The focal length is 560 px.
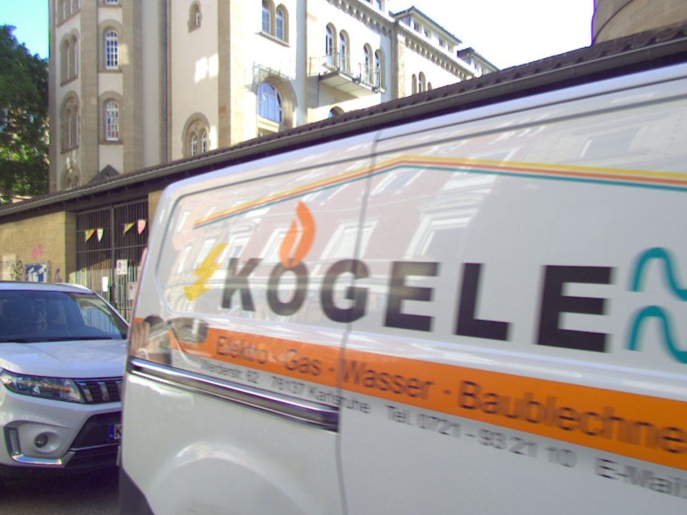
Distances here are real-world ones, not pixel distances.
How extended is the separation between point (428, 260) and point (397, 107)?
0.43 meters

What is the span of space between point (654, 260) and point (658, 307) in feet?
0.28

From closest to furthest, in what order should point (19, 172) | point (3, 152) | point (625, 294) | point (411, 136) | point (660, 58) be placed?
point (625, 294) < point (660, 58) < point (411, 136) < point (19, 172) < point (3, 152)

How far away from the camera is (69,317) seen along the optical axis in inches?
231

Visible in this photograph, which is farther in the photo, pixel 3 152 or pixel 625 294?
pixel 3 152

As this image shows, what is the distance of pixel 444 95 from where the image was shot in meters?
1.34

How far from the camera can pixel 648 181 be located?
115 cm

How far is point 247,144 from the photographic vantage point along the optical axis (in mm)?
1711

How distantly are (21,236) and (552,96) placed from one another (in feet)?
51.0

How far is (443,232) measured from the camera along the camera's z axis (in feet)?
4.49

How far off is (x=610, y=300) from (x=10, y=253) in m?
16.4

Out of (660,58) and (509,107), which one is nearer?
(660,58)

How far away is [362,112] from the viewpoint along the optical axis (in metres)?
1.44

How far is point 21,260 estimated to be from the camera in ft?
46.0

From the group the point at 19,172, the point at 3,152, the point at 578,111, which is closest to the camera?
the point at 578,111

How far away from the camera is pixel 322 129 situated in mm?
1507

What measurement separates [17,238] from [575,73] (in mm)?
15772

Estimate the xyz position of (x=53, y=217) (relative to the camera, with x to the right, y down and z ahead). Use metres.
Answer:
(-6.90, -0.93, 12.93)

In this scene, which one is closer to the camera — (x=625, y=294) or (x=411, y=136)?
(x=625, y=294)

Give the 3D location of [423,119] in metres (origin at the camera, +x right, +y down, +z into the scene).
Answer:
(0.22, -0.36, 1.54)

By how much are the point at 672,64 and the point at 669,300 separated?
42 centimetres

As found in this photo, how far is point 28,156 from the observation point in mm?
29039

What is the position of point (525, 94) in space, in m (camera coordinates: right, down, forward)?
(0.43, -0.38, 1.36)
